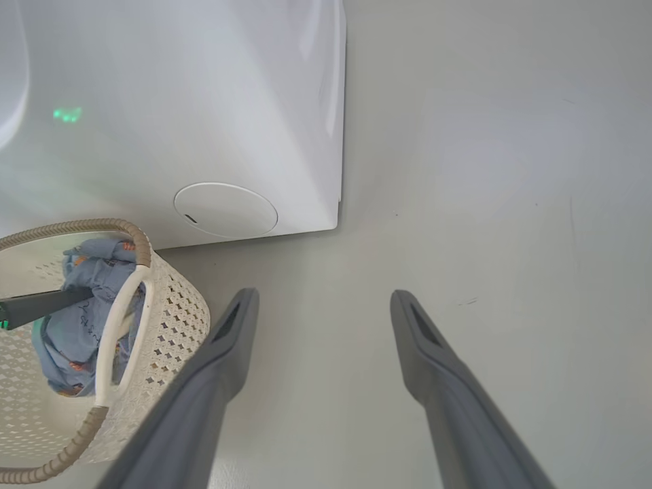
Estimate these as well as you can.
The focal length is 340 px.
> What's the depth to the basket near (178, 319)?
31.1 centimetres
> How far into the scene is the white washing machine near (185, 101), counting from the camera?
22.2 centimetres
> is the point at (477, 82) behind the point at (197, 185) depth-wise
Yes
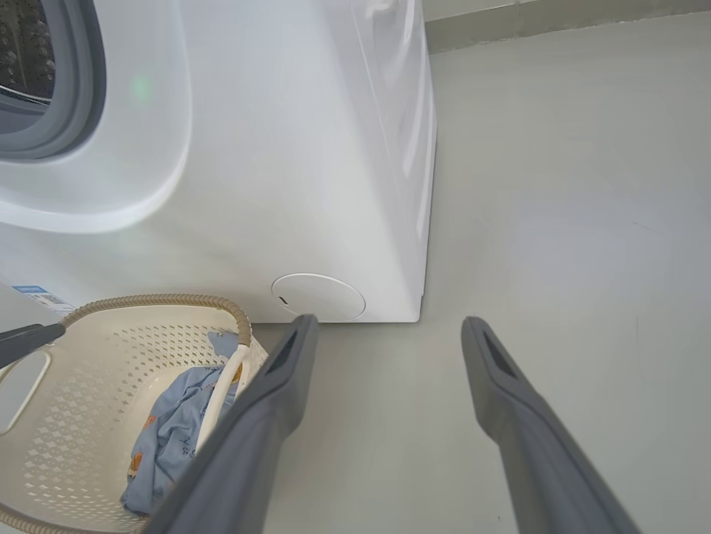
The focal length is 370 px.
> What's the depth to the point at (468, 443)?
35.5 centimetres
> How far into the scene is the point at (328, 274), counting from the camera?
37.6 centimetres
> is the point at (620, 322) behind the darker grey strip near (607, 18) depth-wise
No
